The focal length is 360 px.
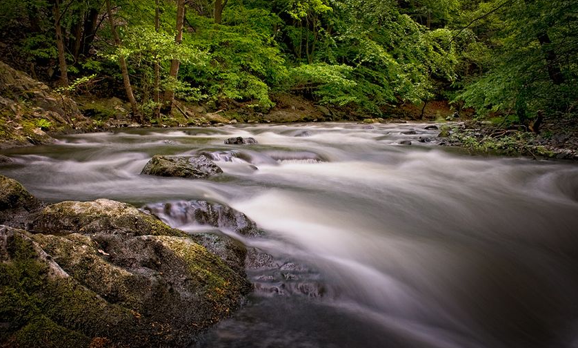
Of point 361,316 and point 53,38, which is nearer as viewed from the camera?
point 361,316

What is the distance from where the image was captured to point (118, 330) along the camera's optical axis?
74.0 inches

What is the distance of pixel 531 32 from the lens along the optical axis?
6.52 meters

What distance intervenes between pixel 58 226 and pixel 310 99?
18.0 meters

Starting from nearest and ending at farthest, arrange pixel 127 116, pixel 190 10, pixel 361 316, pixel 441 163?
1. pixel 361 316
2. pixel 441 163
3. pixel 127 116
4. pixel 190 10

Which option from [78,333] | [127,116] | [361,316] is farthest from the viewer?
[127,116]

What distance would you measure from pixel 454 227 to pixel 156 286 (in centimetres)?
325

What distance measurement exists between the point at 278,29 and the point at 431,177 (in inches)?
641

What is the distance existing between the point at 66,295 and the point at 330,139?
30.9 feet

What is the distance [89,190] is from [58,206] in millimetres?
1962

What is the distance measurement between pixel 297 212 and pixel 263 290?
178 centimetres

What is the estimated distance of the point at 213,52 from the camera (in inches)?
568

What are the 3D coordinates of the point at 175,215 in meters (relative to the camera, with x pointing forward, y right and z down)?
(3.64, -1.18, 0.43)

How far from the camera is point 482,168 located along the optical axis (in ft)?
21.0

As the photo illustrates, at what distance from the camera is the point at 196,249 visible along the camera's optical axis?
103 inches

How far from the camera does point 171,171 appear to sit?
516 centimetres

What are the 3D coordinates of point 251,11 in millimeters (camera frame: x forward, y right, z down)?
(16025, -1712, -7340)

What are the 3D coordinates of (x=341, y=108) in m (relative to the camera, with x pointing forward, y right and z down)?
(20.29, 2.97, -3.69)

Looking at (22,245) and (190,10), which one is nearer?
(22,245)

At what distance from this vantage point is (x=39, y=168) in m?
5.62

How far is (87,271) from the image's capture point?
6.88 ft

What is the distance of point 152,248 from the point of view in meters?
2.48
